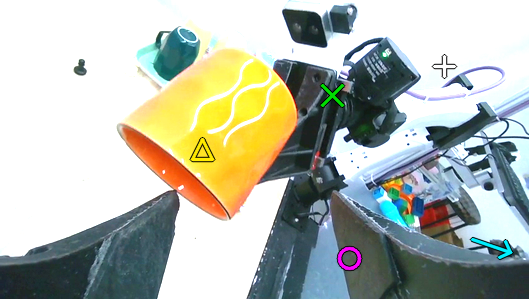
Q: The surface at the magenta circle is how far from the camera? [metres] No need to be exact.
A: 0.11 metres.
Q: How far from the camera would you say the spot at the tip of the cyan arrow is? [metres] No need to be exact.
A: 1.76 metres.
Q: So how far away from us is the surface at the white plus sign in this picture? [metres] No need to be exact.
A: 0.68 metres.
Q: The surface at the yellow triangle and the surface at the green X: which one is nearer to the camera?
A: The surface at the yellow triangle.
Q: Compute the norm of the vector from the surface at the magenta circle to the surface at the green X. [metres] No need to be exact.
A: 0.17 metres.
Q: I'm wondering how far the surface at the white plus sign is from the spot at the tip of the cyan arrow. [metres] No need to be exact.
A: 1.81 metres.
